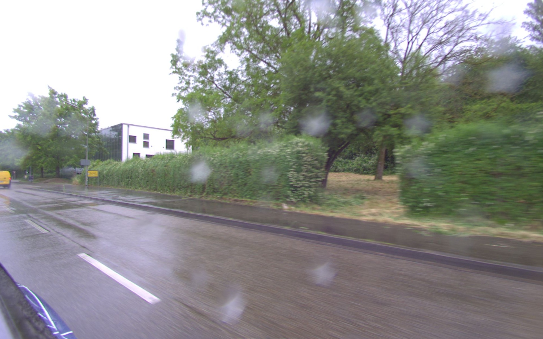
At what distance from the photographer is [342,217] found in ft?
28.6

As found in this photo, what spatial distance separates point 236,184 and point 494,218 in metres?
8.99

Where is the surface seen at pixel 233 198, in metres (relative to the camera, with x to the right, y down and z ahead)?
(-1.53, 1.31, 12.60)

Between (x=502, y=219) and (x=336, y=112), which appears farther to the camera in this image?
(x=336, y=112)

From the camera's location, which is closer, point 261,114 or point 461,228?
point 461,228

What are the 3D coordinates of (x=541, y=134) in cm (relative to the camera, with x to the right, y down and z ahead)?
(610, -74, 627)

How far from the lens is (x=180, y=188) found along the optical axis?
53.4 feet

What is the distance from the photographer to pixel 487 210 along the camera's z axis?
21.6 ft

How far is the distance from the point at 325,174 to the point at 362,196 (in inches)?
169

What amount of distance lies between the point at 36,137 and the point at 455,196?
56.8 metres

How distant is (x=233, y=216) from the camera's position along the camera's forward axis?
12.6 m

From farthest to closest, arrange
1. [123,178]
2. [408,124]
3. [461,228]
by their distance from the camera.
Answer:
1. [123,178]
2. [408,124]
3. [461,228]

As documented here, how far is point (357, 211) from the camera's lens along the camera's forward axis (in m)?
10.7

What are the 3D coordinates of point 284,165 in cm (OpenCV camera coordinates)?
(61, -12, 1038)

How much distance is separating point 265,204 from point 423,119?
27.8 ft

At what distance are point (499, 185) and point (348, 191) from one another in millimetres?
10738

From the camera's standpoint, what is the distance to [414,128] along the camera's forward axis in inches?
505

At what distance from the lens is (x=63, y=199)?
19345 millimetres

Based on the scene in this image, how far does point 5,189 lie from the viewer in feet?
96.4

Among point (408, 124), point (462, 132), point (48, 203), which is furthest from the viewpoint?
point (48, 203)

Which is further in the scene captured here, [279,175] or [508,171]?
[279,175]

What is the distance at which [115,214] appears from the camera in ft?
36.1

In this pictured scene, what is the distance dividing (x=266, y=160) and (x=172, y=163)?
8.82 meters
